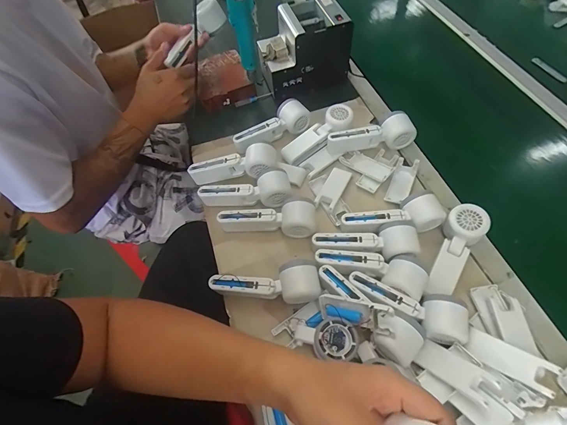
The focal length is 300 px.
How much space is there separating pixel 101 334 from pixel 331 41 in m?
0.651

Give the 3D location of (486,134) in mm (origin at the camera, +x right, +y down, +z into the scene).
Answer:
(651, -249, 972)

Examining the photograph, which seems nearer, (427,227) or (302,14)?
(427,227)

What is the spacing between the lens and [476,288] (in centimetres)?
45.9

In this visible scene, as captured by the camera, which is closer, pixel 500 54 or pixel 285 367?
pixel 285 367

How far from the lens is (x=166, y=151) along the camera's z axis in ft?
2.823

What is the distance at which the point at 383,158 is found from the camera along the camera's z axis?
0.607 metres

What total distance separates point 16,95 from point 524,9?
1299mm

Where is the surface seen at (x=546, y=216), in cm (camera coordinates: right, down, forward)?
(53.9, 0.8, 62.2)

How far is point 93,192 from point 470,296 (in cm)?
64.9

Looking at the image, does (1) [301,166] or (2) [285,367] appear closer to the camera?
(2) [285,367]

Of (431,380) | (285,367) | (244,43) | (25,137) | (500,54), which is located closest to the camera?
(285,367)

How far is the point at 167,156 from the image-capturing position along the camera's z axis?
0.829 meters

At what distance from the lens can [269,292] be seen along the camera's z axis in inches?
17.72

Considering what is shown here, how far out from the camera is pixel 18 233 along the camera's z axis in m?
1.440

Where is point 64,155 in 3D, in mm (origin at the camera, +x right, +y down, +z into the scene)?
(-374, -98, 519)

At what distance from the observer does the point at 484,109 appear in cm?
95.6

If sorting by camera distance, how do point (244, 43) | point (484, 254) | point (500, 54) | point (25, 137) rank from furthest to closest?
point (500, 54)
point (244, 43)
point (484, 254)
point (25, 137)

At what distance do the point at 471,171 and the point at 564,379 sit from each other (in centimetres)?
76.3

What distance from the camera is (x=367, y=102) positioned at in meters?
0.702

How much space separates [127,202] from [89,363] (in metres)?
0.508

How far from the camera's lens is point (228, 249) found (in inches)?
21.11

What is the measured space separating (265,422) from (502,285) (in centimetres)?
40.6
